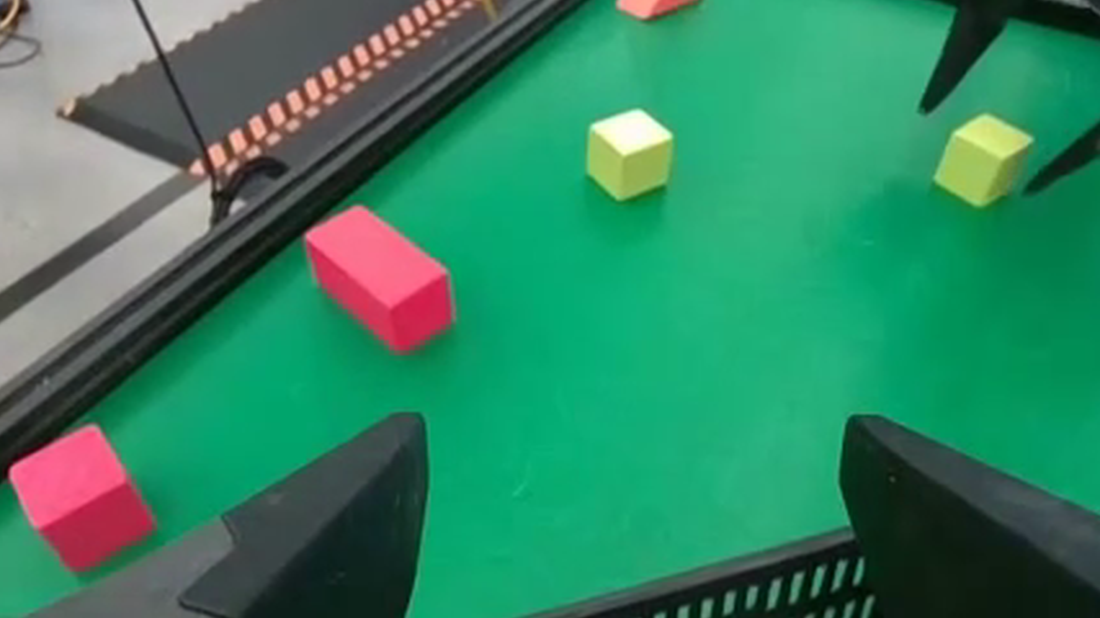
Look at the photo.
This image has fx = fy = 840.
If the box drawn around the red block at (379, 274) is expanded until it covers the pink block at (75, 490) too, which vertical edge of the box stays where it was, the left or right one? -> Right
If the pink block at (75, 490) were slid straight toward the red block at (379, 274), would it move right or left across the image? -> Right
